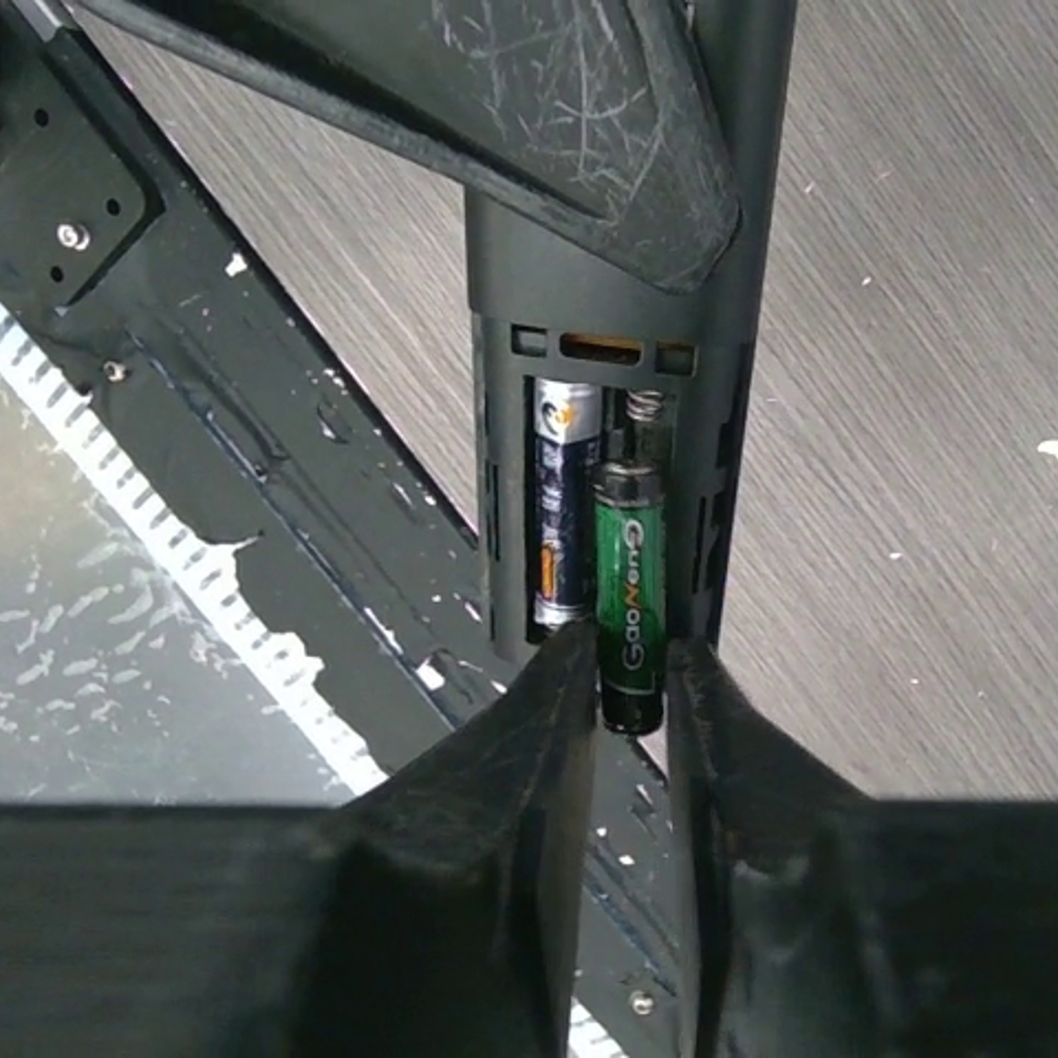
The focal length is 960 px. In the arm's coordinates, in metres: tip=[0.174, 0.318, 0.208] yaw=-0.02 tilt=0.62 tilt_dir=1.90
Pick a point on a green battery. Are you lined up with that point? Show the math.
Green battery: at (631, 578)
Where the gripper would land if lowered straight down: (627, 640)
Gap right in the image ≈ 0.003 m
Gap up in the image ≈ 0.014 m
Image right, in the arm's axes = (cos(yaw), sin(yaw)) = (cos(-0.02), sin(-0.02)) = (1.000, -0.020)
Image up, in the arm's axes = (-sin(yaw), cos(yaw)) = (0.020, 1.000)
Move = gap right · image right + gap up · image up = 0.003 · (1.000, -0.020) + 0.014 · (0.020, 1.000) = (0.003, 0.014) m
Target = tip + move = (0.174, 0.318) + (0.003, 0.014) = (0.177, 0.332) m
Distance to move = √(0.003² + 0.014²) = 0.014 m
Lined up (within 0.02 m)? 0.014 < 0.02, so yes
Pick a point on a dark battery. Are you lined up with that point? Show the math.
Dark battery: at (558, 519)
Where the gripper would land if lowered straight down: (627, 640)
Gap right in the image ≈ -0.008 m
Gap up in the image ≈ 0.021 m
Image right, in the arm's axes = (cos(yaw), sin(yaw)) = (cos(-0.02), sin(-0.02)) = (1.000, -0.020)
Image up, in the arm's axes = (-sin(yaw), cos(yaw)) = (0.020, 1.000)
Move = gap right · image right + gap up · image up = -0.008 · (1.000, -0.020) + 0.021 · (0.020, 1.000) = (-0.008, 0.021) m
Target = tip + move = (0.174, 0.318) + (-0.008, 0.021) = (0.166, 0.339) m
Distance to move = √((-0.008)² + 0.021²) = 0.022 m
Lined up (within 0.02 m)? 0.022 ≥ 0.02, so no
